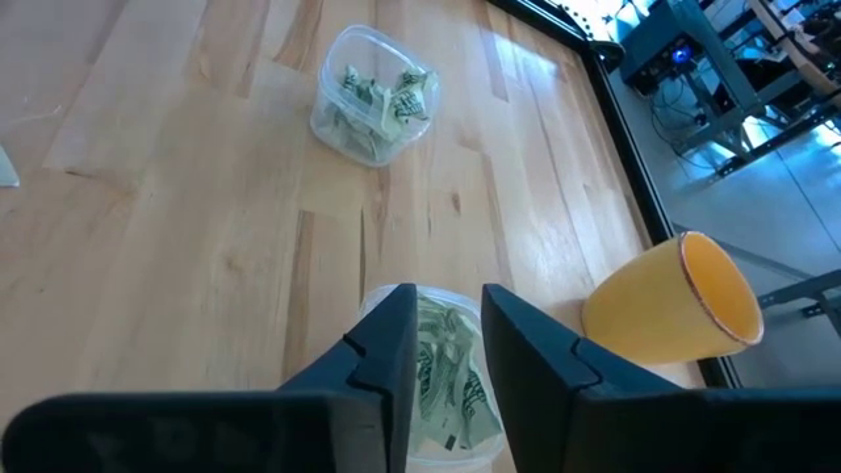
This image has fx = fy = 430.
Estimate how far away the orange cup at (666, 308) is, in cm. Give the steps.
Physical size ≈ 7.9 cm
Opposite edges: (642, 255), (690, 359)
Size in pixels = sqrt((690 - 642)^2 + (359 - 255)^2) = 115 px
Distance from the camera = focal length * physical size / size in pixels = 430 * 7.9 / 115 = 29.5 cm
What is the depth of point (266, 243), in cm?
25.5
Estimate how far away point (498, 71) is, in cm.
50.3
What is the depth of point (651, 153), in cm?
287.3
